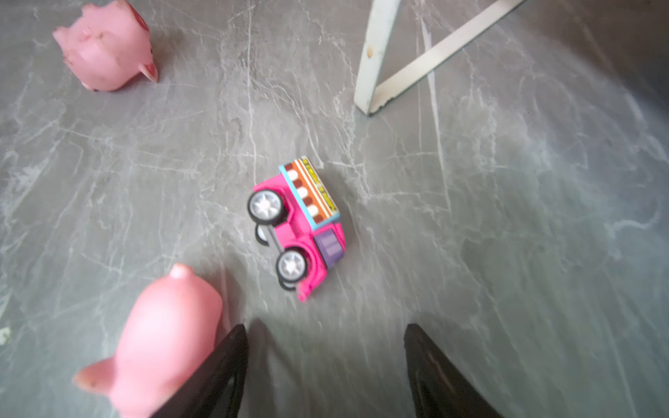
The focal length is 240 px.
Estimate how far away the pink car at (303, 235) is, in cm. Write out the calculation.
Actual size: about 4.3 cm
Edges: (273, 177), (325, 277)
Apparent size = sqrt((325 - 273)^2 + (277 - 177)^2) = 113 px
Depth = focal length * actual size / apparent size = 240 * 4.3 / 113 = 9.1 cm
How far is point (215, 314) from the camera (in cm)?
9.1
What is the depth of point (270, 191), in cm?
8.9
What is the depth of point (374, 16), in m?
0.09
